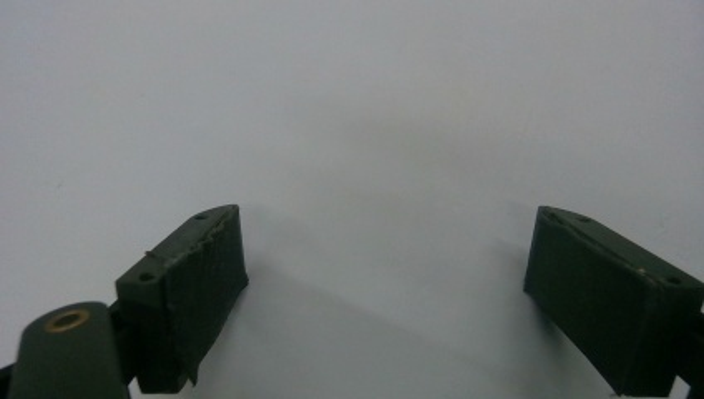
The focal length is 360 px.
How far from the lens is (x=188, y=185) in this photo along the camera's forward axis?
13.3 cm

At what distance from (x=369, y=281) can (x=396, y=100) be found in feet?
0.227

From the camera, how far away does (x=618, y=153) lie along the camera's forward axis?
131mm

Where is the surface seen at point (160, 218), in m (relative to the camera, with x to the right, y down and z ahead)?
(-0.069, 0.007, 0.130)

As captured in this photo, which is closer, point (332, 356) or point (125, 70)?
point (332, 356)

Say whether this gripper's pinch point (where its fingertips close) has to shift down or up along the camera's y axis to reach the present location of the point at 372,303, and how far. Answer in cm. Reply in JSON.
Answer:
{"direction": "down", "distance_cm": 2.8}

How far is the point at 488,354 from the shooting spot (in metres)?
0.116

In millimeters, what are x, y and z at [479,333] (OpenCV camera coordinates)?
(42, 44, 117)

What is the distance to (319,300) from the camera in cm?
12.1

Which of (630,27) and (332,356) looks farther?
(630,27)

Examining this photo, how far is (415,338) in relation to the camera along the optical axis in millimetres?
117

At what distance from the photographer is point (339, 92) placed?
0.465 feet

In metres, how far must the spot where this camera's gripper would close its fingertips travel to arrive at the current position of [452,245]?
0.030

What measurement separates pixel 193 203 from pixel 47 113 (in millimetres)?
74

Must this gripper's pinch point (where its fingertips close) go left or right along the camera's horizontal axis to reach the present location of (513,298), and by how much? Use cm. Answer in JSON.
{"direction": "right", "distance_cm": 4.3}

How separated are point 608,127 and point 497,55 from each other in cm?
5.0

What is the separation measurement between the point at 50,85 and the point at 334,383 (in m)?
0.161

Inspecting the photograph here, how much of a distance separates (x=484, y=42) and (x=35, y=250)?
187 millimetres

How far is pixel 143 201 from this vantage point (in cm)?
13.1

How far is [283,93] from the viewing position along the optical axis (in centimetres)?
14.2

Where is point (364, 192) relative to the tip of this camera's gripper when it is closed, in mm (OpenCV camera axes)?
(-4, -9, 18)

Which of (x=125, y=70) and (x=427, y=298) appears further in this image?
(x=125, y=70)

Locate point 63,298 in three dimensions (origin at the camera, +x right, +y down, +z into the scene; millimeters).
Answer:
(-101, 35, 126)

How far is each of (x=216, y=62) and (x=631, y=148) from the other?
0.537 ft

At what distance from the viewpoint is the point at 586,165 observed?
13.0cm
